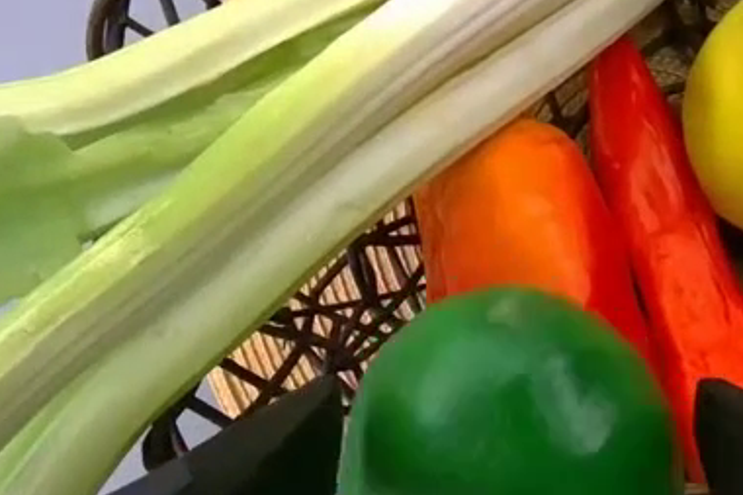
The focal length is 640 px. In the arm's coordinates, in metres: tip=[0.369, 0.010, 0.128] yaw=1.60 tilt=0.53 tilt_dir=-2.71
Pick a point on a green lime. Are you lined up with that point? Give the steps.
Green lime: at (505, 464)
Where the gripper would land: (521, 404)
Error right in the picture ≈ -0.001 m
Error up in the picture ≈ -0.009 m
Picture right, in the arm's axes = (cos(yaw), sin(yaw)) = (cos(1.60), sin(1.60)) = (-0.029, 1.000)
Picture up, in the arm's axes = (-sin(yaw), cos(yaw)) = (-1.000, -0.029)
Move = error right × picture right + error up × picture up = -0.001 × (-0.029, 1.000) + (-0.009) × (-1.000, -0.029) = (0.009, -0.001) m
Target = tip + move = (0.369, 0.010) + (0.009, -0.001) = (0.378, 0.009) m
Length of the move = √(0.009² + (-0.001)²) = 0.009 m
Lined up (within 0.02 m)? 0.009 < 0.02, so yes
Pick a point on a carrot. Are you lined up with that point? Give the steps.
Carrot: at (515, 210)
Where the gripper would land: (521, 404)
Error right in the picture ≈ -0.008 m
Error up in the picture ≈ 0.047 m
Picture right, in the arm's axes = (cos(yaw), sin(yaw)) = (cos(1.60), sin(1.60)) = (-0.029, 1.000)
Picture up, in the arm's axes = (-sin(yaw), cos(yaw)) = (-1.000, -0.029)
Move = error right × picture right + error up × picture up = -0.008 × (-0.029, 1.000) + 0.047 × (-1.000, -0.029) = (-0.047, -0.009) m
Target = tip + move = (0.369, 0.010) + (-0.047, -0.009) = (0.322, 0.001) m
Length of the move = √((-0.047)² + (-0.009)²) = 0.048 m
Lined up (within 0.02 m)? 0.048 ≥ 0.02, so no
